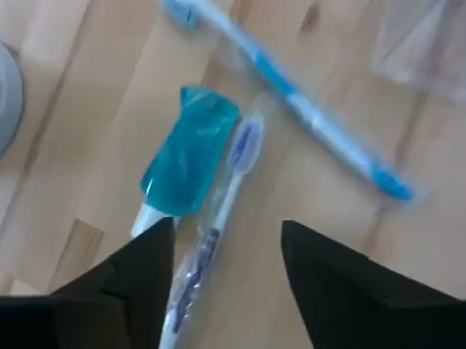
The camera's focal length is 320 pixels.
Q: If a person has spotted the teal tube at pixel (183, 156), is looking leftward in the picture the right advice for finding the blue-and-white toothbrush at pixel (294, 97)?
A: no
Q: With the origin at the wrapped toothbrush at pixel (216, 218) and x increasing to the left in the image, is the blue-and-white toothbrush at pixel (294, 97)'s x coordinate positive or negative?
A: negative
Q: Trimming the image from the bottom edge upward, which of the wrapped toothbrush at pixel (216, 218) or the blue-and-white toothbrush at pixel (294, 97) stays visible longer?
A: the blue-and-white toothbrush
